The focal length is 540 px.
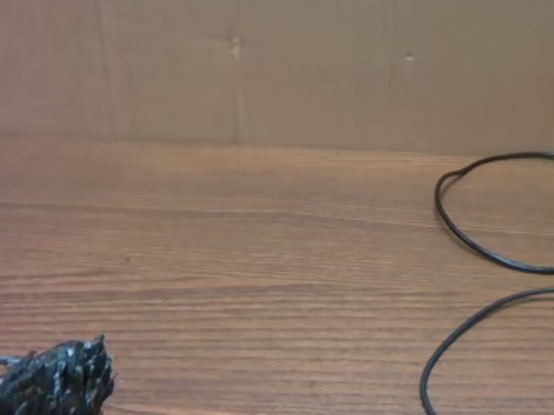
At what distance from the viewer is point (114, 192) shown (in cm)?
55.6

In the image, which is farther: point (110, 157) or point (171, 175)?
point (110, 157)

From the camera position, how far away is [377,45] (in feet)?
1.855

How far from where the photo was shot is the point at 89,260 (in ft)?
1.500

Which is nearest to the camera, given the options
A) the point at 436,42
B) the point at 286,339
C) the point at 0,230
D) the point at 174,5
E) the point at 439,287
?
the point at 286,339

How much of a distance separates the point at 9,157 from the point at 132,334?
351 mm

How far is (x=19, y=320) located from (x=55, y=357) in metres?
0.340

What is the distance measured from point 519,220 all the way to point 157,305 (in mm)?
316

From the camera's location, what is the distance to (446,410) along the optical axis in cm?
30.0

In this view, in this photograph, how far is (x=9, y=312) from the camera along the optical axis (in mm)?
408

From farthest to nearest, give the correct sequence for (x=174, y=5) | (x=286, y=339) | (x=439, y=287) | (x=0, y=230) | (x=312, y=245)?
(x=174, y=5) → (x=0, y=230) → (x=312, y=245) → (x=439, y=287) → (x=286, y=339)

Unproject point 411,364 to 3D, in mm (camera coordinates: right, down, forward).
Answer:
(84, 97, 332)

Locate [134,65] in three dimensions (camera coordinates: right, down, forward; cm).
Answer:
(-15.6, -16.1, 63.6)

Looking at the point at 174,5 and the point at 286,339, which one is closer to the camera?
the point at 286,339

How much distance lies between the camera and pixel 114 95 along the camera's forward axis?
659 millimetres

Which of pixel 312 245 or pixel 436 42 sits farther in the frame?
pixel 436 42

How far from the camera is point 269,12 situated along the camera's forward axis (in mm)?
575

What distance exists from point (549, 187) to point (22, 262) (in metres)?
0.483

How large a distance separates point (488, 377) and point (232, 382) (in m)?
0.153

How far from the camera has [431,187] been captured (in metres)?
0.535

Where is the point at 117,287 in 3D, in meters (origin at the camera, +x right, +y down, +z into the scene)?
(-0.112, 0.057, 0.424)

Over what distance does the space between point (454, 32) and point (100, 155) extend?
408 mm

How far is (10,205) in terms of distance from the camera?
542mm
